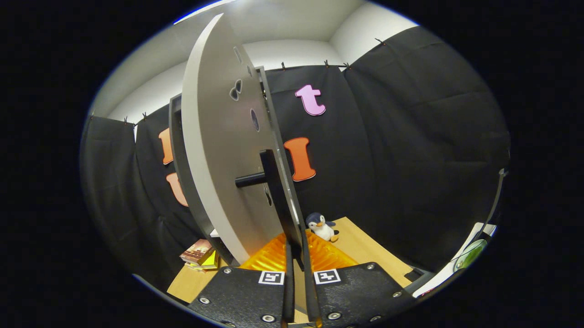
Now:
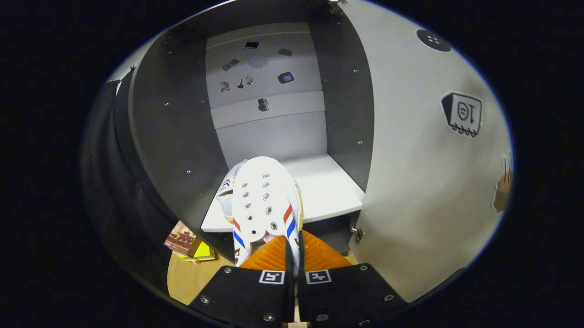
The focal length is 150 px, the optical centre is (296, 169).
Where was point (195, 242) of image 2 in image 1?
[204, 256]
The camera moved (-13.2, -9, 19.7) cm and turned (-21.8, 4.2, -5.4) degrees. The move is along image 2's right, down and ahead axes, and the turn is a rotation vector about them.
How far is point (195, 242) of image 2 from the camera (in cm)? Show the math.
Match in image 1: (204, 256)
Lens distortion: too large to triangulate
Depth by eye ≈ 40.5 cm
